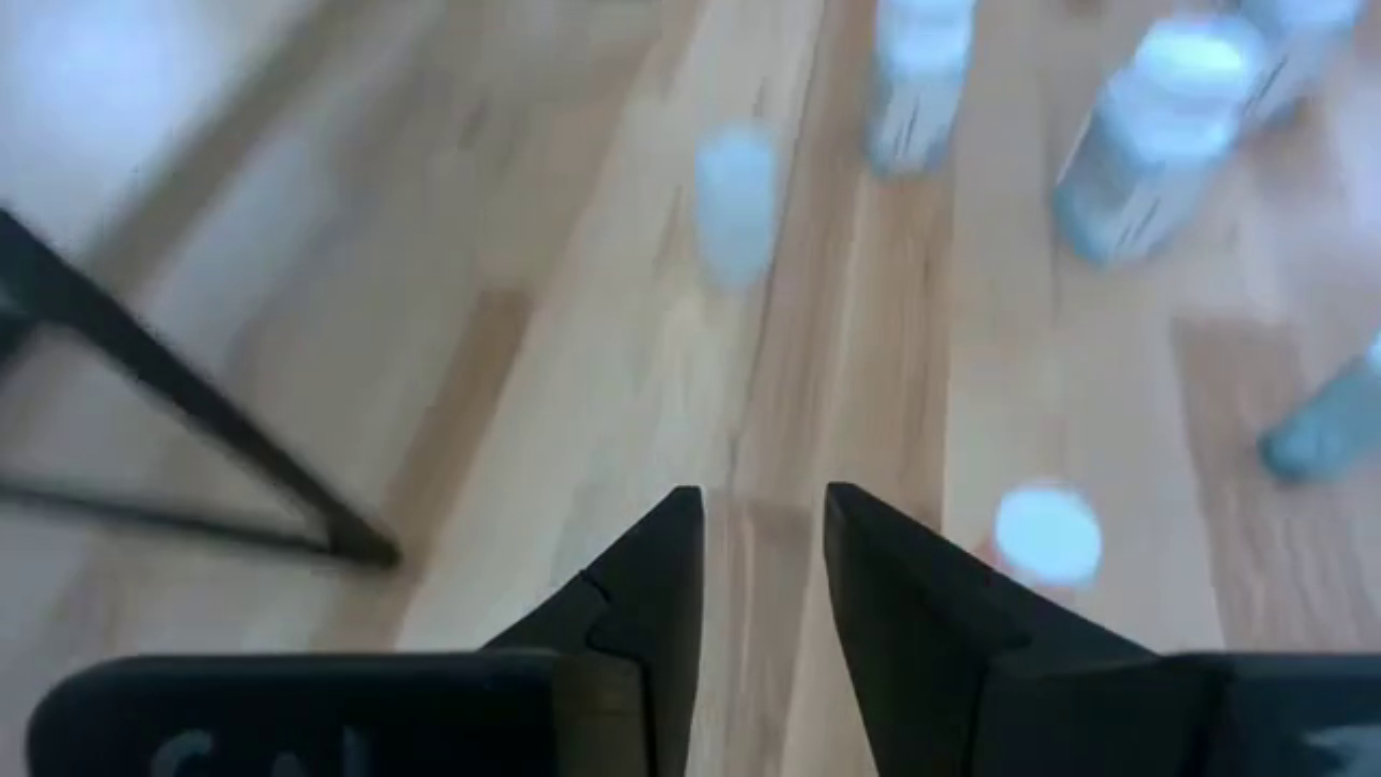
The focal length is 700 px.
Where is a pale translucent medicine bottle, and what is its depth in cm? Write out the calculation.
Location: (922, 46)
Opposite edges: (875, 82), (961, 90)
Span in the image = √((961 − 875)² + (90 − 82)²) = 86 px
Physical span ≈ 3.8 cm
Depth = focal length × physical span / span in the image = 700 × 3.8 / 86 = 30.9 cm
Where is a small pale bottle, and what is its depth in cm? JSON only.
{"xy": [1325, 434], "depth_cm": 22.9}
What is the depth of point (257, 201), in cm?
36.5
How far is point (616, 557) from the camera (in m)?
0.079
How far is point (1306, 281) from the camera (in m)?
0.294
